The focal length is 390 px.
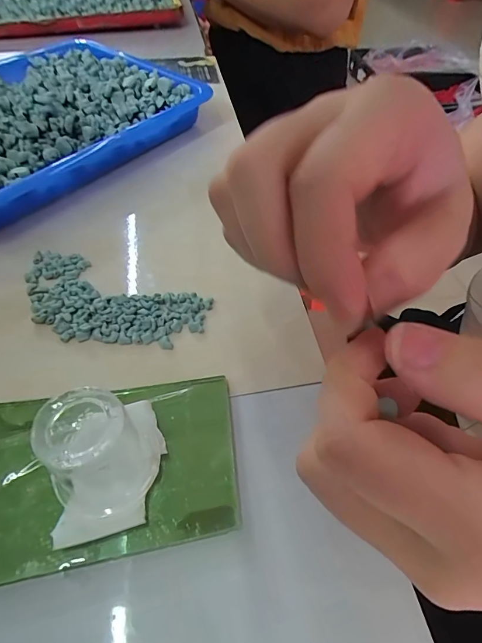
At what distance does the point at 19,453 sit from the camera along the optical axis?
6.00 inches

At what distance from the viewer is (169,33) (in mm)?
477

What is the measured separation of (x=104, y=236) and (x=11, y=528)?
0.528 ft

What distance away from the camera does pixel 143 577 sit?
0.131 m

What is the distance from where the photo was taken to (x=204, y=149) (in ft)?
1.005

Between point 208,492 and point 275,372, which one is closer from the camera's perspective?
point 208,492

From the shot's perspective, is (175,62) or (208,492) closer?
(208,492)

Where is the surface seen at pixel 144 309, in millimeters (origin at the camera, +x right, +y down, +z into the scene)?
(-49, -5, 200)

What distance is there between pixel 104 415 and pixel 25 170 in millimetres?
191

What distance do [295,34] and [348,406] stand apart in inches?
28.15

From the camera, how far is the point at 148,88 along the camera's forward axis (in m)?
0.308

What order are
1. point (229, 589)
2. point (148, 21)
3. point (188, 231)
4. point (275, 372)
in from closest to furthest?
point (229, 589), point (275, 372), point (188, 231), point (148, 21)

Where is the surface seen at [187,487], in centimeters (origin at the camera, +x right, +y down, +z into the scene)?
(-2.0, 6.3, 14.5)

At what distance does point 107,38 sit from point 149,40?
0.157 feet

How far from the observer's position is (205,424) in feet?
0.528

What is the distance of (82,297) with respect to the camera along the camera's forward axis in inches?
8.00

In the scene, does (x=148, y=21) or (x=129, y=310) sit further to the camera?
(x=148, y=21)

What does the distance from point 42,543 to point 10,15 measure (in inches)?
21.43

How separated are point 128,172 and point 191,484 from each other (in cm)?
22.6

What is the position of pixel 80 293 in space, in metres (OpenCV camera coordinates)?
(-0.083, -0.013, 0.206)

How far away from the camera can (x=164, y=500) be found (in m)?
0.142

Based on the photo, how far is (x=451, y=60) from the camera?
85.97 inches

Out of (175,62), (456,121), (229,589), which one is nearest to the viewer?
(229,589)
